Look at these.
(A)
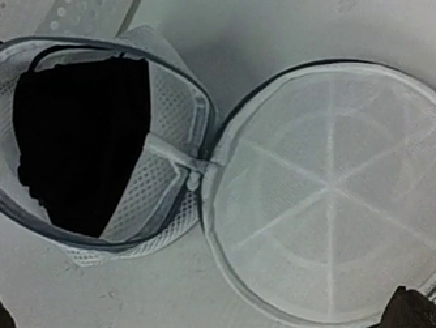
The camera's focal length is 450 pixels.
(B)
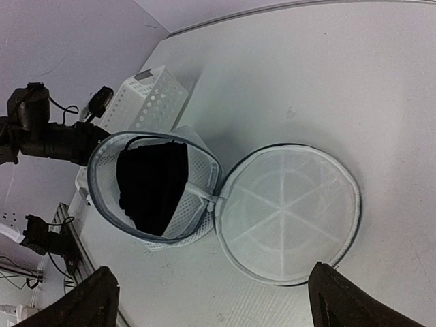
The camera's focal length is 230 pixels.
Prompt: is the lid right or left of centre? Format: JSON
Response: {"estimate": "right"}

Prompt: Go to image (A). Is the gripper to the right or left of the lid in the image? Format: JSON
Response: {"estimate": "left"}

